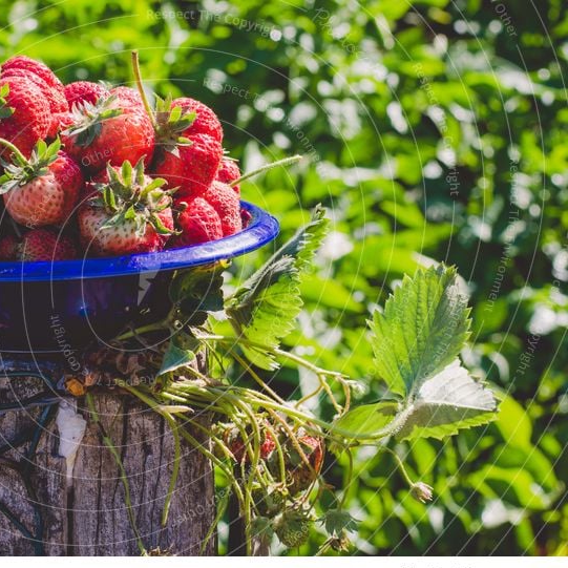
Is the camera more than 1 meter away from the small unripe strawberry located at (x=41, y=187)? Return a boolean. False
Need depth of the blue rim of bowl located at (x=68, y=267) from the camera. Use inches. 28.0 inches or so.
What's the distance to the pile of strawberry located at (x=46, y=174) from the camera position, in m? Around 0.729 meters.
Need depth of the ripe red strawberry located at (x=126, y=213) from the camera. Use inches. Roughly 28.3 inches.
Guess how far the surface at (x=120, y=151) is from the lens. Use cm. That's 74.7 centimeters.
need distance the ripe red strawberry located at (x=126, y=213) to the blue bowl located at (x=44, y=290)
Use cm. ~5.8 centimeters
